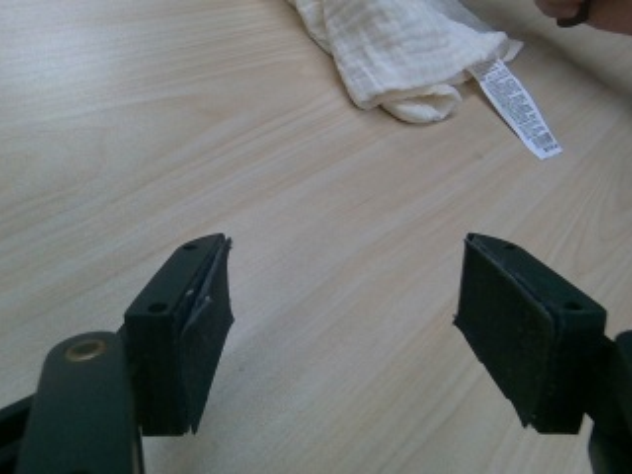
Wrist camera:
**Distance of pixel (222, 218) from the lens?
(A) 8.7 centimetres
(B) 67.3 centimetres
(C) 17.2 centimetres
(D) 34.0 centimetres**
C

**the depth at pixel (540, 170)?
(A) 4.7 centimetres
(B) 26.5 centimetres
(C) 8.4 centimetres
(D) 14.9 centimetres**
B

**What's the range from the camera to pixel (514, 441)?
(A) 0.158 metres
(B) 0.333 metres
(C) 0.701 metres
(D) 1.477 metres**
A

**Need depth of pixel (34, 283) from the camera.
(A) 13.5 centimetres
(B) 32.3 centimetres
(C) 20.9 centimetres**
A

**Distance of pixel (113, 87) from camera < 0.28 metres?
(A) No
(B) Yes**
B

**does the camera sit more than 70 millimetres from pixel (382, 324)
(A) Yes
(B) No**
A

